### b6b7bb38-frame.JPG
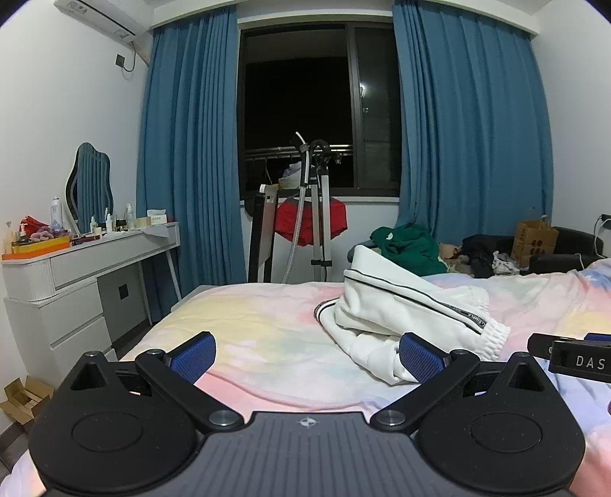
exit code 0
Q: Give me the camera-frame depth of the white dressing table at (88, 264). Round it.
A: I'd say 1.06 meters.
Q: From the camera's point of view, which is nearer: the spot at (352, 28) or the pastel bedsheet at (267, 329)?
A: I'd say the pastel bedsheet at (267, 329).
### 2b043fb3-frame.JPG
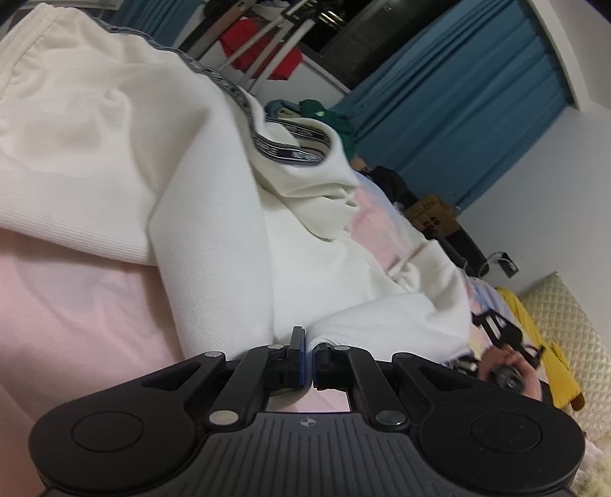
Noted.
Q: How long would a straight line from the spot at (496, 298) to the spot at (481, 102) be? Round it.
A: Best guess: 1.53 meters.
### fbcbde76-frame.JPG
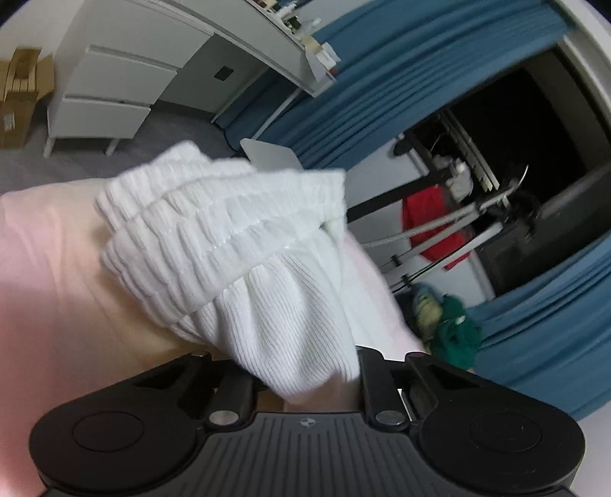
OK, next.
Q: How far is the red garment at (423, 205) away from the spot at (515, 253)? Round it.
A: Estimated: 0.97 meters.
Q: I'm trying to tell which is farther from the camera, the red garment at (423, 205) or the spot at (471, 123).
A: I'd go with the spot at (471, 123).
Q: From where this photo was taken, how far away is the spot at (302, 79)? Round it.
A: Depth: 1.28 meters.
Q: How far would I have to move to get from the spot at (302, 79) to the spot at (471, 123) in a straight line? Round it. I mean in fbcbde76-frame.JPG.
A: About 1.27 meters, straight-line.
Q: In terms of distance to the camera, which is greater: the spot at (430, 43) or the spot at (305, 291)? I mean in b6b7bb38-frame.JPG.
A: That would be the spot at (430, 43).
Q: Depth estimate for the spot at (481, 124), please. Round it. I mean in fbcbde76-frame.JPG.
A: That's 1.62 meters.
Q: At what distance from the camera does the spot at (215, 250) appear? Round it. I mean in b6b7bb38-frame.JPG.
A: Looks like 2.15 meters.
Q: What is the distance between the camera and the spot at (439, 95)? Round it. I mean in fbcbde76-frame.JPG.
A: Estimated at 1.41 meters.
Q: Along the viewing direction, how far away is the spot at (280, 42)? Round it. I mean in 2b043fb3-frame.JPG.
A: The camera is 1.02 meters from the spot at (280, 42).
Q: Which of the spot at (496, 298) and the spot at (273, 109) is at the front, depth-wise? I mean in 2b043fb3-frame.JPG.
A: Closer: the spot at (496, 298)
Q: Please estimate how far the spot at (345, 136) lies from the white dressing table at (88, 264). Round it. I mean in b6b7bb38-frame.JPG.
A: 2.02 meters
